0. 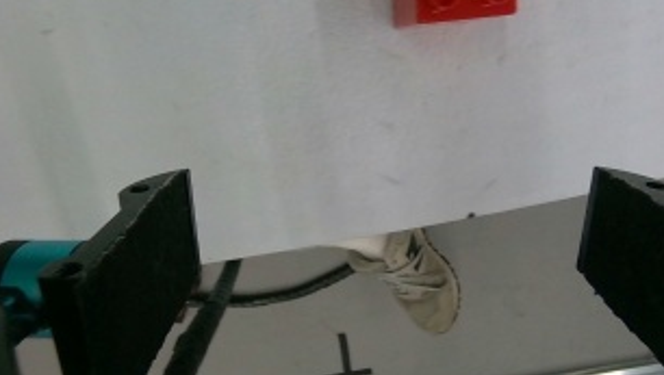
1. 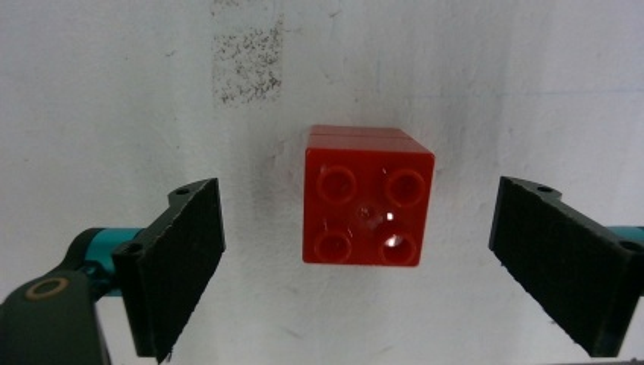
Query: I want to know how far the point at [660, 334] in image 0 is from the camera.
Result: Around 7.8 centimetres
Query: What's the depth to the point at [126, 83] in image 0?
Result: Around 18.2 centimetres
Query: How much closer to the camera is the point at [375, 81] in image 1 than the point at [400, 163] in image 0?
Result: 8.4 centimetres
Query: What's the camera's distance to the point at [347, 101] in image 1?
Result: Around 11.6 centimetres
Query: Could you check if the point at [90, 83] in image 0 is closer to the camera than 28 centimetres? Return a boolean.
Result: True
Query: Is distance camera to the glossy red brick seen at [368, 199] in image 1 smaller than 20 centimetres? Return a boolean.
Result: True
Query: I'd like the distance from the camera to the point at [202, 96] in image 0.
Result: Around 18.5 centimetres
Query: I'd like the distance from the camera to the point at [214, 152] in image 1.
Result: Around 12.2 centimetres
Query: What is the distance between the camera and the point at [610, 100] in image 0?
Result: Around 19.6 centimetres
